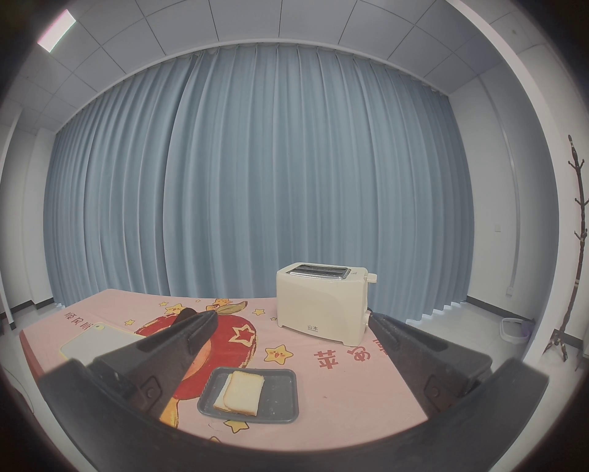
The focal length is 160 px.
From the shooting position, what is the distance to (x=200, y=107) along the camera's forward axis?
91.2 centimetres

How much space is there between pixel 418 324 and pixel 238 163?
219.5cm

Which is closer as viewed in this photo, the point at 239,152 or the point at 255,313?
the point at 255,313

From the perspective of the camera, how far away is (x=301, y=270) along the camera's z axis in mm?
420

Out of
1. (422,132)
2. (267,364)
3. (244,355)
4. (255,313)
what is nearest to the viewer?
(267,364)

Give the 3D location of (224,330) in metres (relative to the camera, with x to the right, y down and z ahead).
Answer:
(-0.193, 0.260, 0.380)

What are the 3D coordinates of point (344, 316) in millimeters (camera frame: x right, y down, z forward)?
(109, 174, 318)

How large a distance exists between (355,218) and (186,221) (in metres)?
1.21

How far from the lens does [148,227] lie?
3.106 feet

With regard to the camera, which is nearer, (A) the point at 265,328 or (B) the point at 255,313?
(A) the point at 265,328

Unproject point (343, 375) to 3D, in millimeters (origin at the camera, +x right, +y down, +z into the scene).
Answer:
(93, 263, 234)

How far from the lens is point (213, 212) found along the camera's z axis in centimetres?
101.1

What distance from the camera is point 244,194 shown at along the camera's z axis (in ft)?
3.34

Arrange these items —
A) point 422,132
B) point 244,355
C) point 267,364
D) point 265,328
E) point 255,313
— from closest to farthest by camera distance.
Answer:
point 267,364, point 244,355, point 265,328, point 255,313, point 422,132

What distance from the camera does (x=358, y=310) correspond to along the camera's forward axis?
0.31 meters

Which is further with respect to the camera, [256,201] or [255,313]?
[256,201]

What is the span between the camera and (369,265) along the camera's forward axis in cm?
116.4

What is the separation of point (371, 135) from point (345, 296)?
4.273 ft

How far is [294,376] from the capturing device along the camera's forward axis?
0.757 ft

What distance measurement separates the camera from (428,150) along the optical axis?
110.8 cm

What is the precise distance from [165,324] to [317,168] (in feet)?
3.78

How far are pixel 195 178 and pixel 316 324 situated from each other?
45.20 inches

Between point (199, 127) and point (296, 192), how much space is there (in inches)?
35.18
